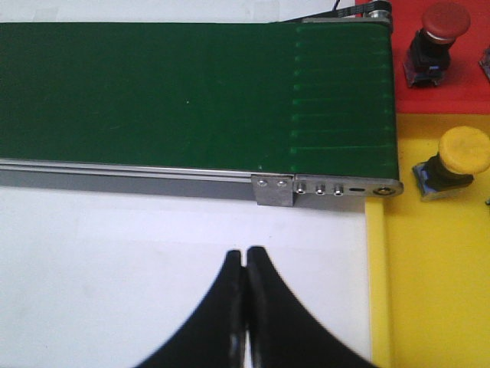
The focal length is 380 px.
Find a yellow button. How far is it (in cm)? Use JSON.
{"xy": [463, 145], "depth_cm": 27.6}
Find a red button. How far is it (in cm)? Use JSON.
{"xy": [446, 19], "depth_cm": 31.7}
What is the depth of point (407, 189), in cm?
34.5
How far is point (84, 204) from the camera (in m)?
0.38
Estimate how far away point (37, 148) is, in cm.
32.4
